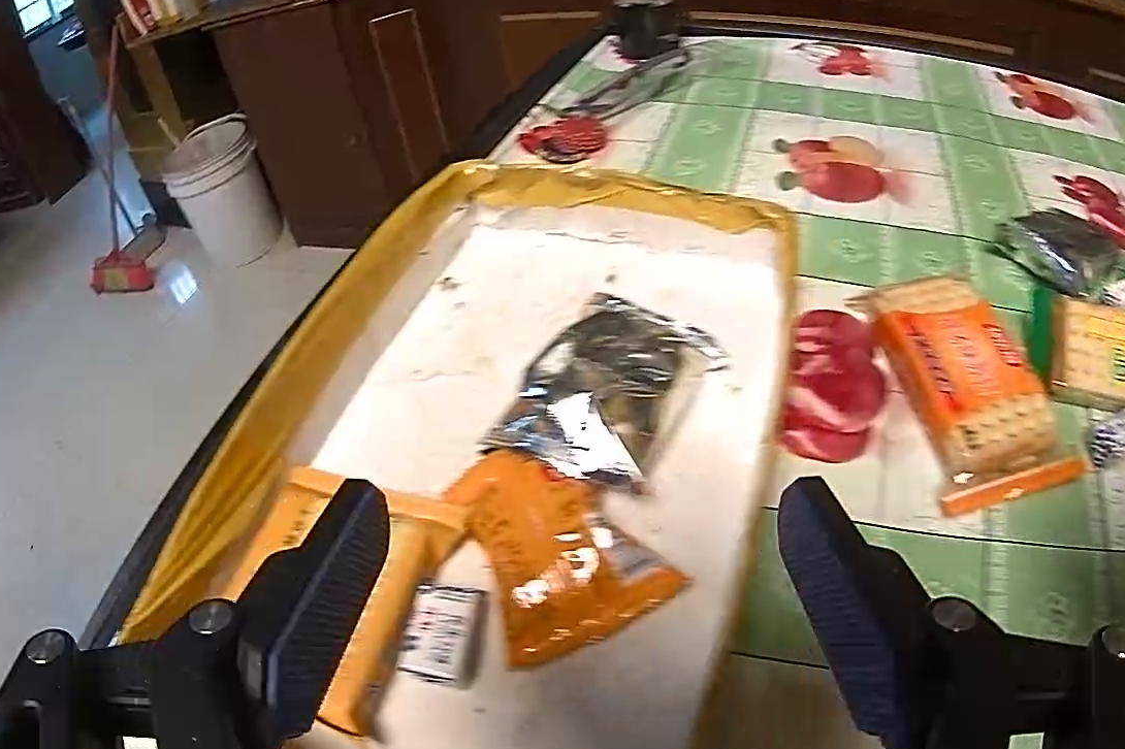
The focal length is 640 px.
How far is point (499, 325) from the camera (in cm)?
30.6
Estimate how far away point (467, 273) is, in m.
0.334
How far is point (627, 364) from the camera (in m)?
0.248
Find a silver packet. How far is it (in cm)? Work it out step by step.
Location: (599, 403)
Edge pixels: (541, 354), (665, 438)
Size in pixels = √((665 − 541)² + (438 − 354)²) = 150 px
Physical size ≈ 5.9 cm
Distance = focal length × physical size ÷ size in pixels = 640 × 5.9 ÷ 150 = 25.2 cm
